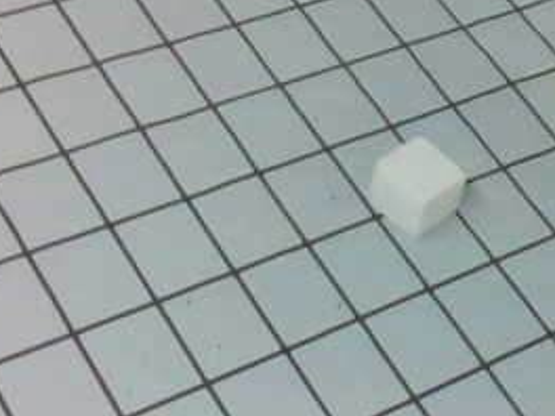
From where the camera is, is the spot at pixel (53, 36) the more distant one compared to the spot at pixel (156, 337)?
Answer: Yes.
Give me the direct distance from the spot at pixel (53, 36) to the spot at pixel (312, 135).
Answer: 13.8 cm.
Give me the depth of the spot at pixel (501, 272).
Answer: 59.8 cm.
